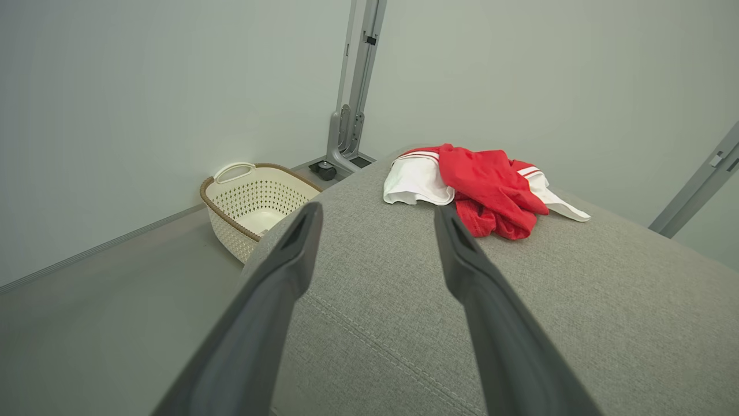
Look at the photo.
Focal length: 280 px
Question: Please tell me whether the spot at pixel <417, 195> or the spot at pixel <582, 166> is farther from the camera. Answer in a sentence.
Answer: It's the spot at pixel <582, 166>.

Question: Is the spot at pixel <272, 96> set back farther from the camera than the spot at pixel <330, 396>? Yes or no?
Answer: Yes

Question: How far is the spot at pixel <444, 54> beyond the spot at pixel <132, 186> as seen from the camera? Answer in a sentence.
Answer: My estimate is 29 cm.

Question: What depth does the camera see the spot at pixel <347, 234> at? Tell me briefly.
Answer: Approximately 31 cm.

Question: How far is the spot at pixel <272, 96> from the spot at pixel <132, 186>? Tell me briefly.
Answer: Roughly 37 cm in a straight line.

